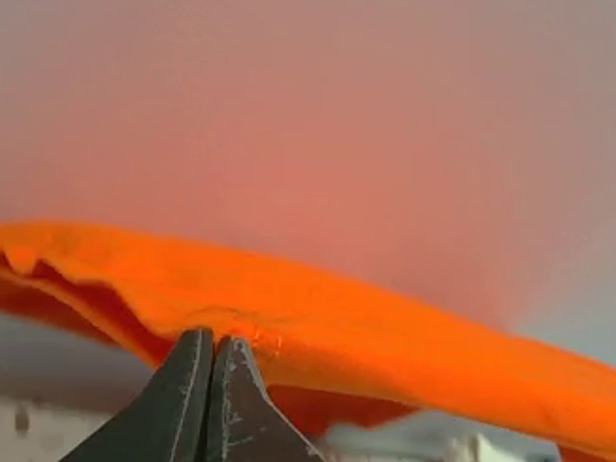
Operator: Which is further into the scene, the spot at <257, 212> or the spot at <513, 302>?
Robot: The spot at <513, 302> is further.
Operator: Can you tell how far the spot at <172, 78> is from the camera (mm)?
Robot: Around 390 millimeters.
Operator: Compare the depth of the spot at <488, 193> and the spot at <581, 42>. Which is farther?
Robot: The spot at <488, 193> is the more distant one.
